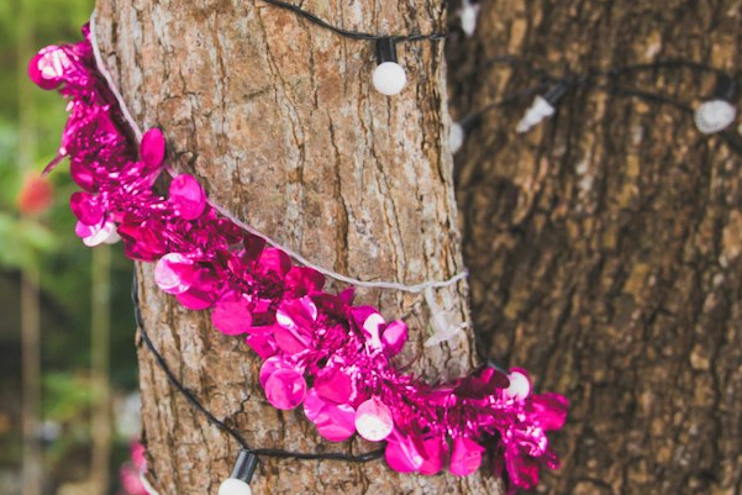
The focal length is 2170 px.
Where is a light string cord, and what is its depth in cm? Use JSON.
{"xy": [267, 237], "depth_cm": 120.3}
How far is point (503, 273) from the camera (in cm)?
161.8
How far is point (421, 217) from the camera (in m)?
1.243
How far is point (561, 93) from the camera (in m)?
1.589
